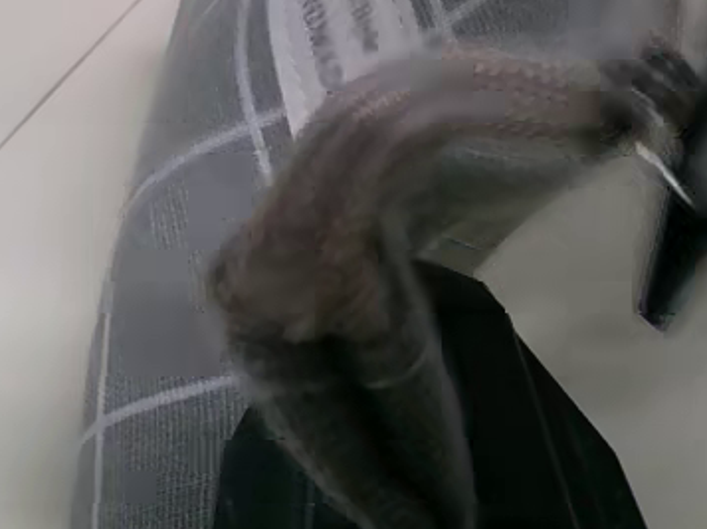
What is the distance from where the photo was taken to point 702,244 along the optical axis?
88 mm

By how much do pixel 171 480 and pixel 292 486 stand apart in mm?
40

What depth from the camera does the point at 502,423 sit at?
0.065 meters

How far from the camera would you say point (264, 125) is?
0.122 m

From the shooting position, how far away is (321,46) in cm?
12.0

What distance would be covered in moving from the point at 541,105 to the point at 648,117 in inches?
0.80

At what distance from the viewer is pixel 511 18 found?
0.314 feet

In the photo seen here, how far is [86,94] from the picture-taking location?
23.6cm

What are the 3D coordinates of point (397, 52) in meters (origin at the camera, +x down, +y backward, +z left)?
(-0.029, -0.104, -0.006)

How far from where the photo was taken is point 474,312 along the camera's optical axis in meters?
0.074

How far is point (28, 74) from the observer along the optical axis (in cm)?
25.7

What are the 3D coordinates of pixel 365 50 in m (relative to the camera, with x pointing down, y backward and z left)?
(-0.031, -0.110, -0.002)

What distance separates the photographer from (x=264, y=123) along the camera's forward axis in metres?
0.122

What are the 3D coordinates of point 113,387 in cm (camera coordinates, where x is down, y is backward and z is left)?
(1.9, -11.8, 3.7)
